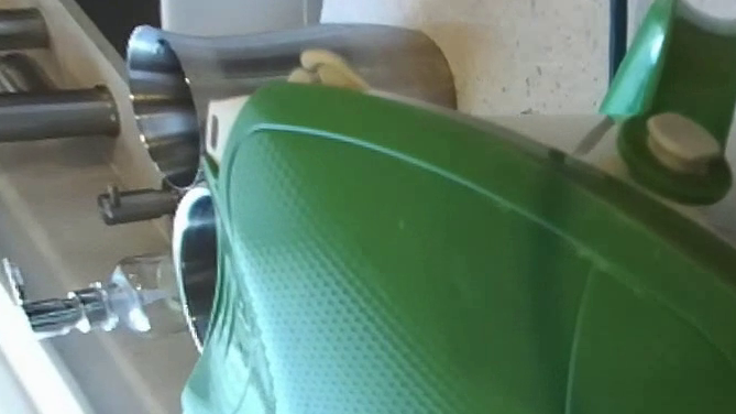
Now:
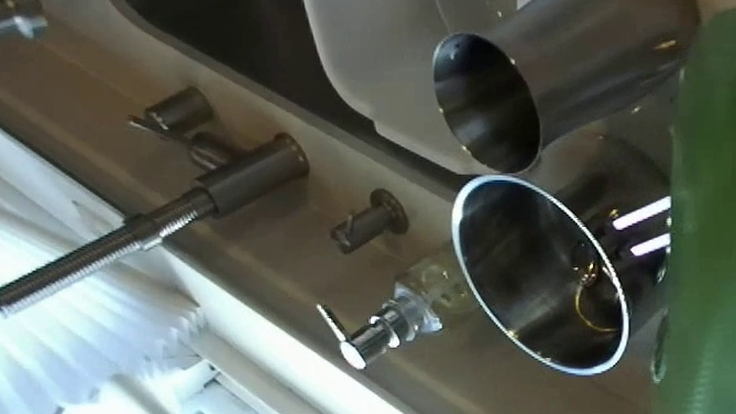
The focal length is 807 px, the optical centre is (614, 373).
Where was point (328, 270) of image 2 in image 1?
[94, 234]
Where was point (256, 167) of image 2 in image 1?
[56, 108]
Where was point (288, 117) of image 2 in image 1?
[112, 73]
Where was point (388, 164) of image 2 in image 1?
hidden
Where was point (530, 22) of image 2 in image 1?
[246, 50]
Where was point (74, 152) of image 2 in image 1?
out of view
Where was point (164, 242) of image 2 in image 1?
out of view
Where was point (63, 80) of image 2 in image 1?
out of view
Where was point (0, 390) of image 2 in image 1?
out of view
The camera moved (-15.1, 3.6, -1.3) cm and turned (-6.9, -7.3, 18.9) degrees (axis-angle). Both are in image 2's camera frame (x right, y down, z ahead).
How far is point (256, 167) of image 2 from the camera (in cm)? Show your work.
Match in image 1: (56, 108)
Lens distortion: small
Without the rotation = (56, 108) rotated by (6.9, 7.3, -18.9) degrees = (114, 197)
Shift in x = 114 - 256 = -142 px
Pixels from centre = 114 - 614 = -500 px
Depth = (focal length * move right - pixels from centre * move ahead) / shift = (807 * (-15.1) - (-500) * (-1.3)) / (-142) = (-12185.7 - 650) / (-142) = -12835.7 / (-142) = 90.4 cm
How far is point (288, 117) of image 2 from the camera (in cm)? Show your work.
Match in image 1: (112, 73)
Lens distortion: small
Without the rotation = (112, 73) rotated by (6.9, 7.3, -18.9) degrees = (147, 146)
Shift in x = 147 - 288 = -141 px
Pixels from centre = 147 - 614 = -467 px
Depth = (focal length * move right - pixels from centre * move ahead) / shift = (807 * (-15.1) - (-467) * (-1.3)) / (-141) = (-12185.7 - 607.1) / (-141) = -12792.8 / (-141) = 90.7 cm
